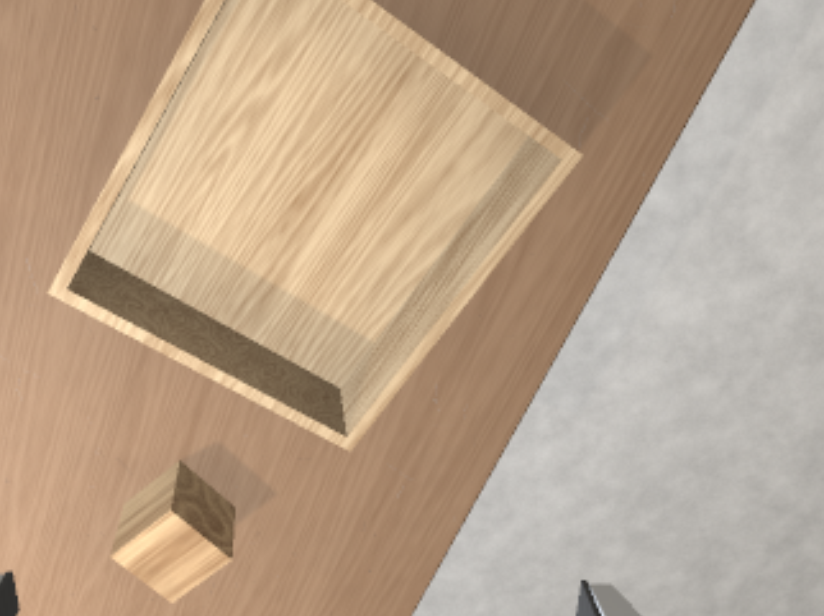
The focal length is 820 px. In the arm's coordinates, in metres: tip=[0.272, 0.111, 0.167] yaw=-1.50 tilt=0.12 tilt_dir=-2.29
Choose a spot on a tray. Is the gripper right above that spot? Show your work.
Tray: pixel (308, 195)
Spot straight below the gripper: (283, 192)
Error right in the picture ≈ 0.012 m
Error up in the picture ≈ -0.002 m
Picture right, in the arm's axes = (cos(yaw), sin(yaw)) = (cos(-1.50), sin(-1.50)) = (0.071, -0.997)
Picture up, in the arm's axes = (-sin(yaw), cos(yaw)) = (0.997, 0.071)
Move = error right * picture right + error up * picture up = 0.012 * (0.071, -0.997) + (-0.002) * (0.997, 0.071) = (-0.001, -0.012) m
Target = tip + move = (0.272, 0.111) + (-0.001, -0.012) = (0.271, 0.099) m
Distance to move = sqrt((-0.001)^2 + (-0.012)^2) = 0.012 m
Lined up (within 0.02 m)? 0.012 < 0.02, so yes
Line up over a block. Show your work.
Block: pixel (175, 532)
Spot straight below the gripper: (283, 192)
Error right in the picture ≈ -0.058 m
Error up in the picture ≈ -0.160 m
Picture right, in the arm's axes = (cos(yaw), sin(yaw)) = (cos(-1.50), sin(-1.50)) = (0.071, -0.997)
Picture up, in the arm's axes = (-sin(yaw), cos(yaw)) = (0.997, 0.071)
Move = error right * picture right + error up * picture up = -0.058 * (0.071, -0.997) + (-0.160) * (0.997, 0.071) = (-0.164, 0.046) m
Target = tip + move = (0.272, 0.111) + (-0.164, 0.046) = (0.108, 0.157) m
Distance to move = sqrt((-0.164)^2 + 0.046^2) = 0.170 m
Already lined up (within 0.02 m)? 0.170 >= 0.02, so no
